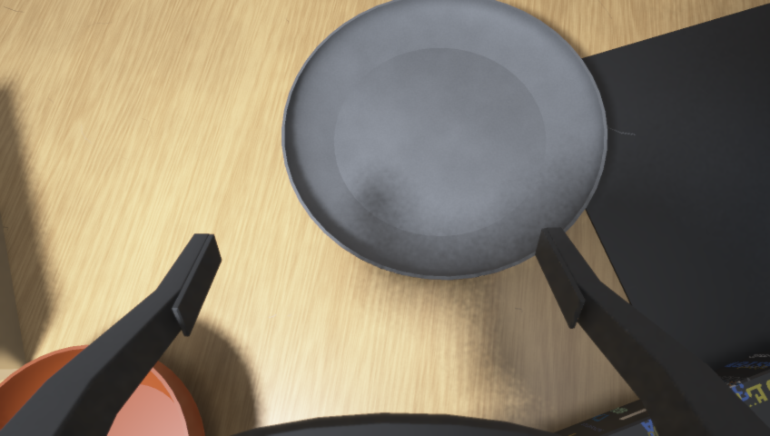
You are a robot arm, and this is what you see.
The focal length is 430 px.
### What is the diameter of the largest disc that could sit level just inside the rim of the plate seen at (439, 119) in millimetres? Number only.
155

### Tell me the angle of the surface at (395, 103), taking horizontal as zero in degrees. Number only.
0

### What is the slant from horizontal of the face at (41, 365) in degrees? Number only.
86

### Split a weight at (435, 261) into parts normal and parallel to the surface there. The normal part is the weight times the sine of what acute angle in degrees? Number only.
65

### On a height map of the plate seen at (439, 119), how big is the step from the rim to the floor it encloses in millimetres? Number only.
15

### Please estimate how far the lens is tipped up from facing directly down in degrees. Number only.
18

